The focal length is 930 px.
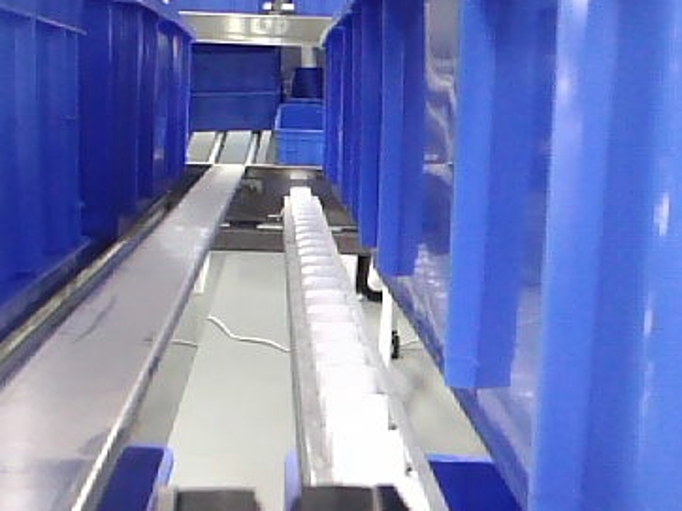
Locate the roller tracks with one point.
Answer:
(328, 329)

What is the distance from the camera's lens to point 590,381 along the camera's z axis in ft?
0.695

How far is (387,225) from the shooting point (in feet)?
1.596

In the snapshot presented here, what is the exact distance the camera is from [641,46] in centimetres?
18.7

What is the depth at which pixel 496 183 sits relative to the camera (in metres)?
0.267

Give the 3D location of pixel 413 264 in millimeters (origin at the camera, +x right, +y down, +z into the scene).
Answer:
(34, 5, 442)

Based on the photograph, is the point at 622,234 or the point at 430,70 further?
the point at 430,70

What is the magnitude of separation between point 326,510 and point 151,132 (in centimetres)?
69.3

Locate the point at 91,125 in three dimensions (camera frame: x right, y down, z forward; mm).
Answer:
(-160, -83, 595)

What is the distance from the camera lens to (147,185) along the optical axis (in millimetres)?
764

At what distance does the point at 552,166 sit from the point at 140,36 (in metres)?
0.537

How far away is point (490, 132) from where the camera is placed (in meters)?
0.266

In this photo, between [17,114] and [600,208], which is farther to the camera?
[17,114]

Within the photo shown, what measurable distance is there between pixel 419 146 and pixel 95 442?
20.2cm

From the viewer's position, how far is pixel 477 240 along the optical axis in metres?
0.275

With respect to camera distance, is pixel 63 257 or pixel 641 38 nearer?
pixel 641 38

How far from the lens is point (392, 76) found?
18.06 inches

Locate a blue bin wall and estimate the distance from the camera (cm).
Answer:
(649, 195), 19.0 cm

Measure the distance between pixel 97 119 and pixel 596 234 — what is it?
0.465 meters
